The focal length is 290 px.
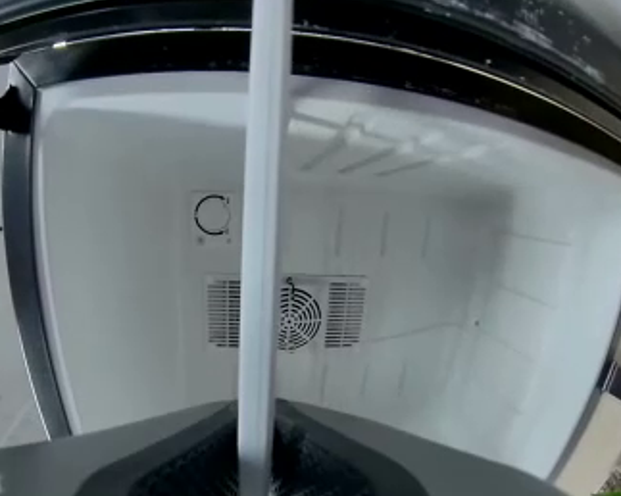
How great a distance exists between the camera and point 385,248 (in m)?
0.361

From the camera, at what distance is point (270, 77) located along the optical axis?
0.228ft

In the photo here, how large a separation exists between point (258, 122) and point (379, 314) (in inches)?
13.51

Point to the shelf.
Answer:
[270, 208]

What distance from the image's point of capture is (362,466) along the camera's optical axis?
61 mm

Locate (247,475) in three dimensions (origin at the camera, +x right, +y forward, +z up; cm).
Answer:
(-1.8, 7.4, -7.2)

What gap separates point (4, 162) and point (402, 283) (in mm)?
399

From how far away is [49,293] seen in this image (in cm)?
11.1

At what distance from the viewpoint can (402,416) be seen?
40.6 cm

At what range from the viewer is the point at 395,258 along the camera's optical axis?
36.7 cm

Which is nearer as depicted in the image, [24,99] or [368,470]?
[368,470]

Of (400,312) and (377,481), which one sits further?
(400,312)

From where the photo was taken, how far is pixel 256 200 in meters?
0.073

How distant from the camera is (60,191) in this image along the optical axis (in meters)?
0.120

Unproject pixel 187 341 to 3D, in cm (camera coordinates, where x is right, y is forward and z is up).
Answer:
(-15.5, 33.6, -11.9)

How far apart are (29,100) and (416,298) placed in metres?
0.423

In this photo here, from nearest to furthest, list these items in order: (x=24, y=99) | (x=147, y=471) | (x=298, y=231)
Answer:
(x=147, y=471)
(x=24, y=99)
(x=298, y=231)

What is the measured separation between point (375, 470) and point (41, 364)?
173 millimetres
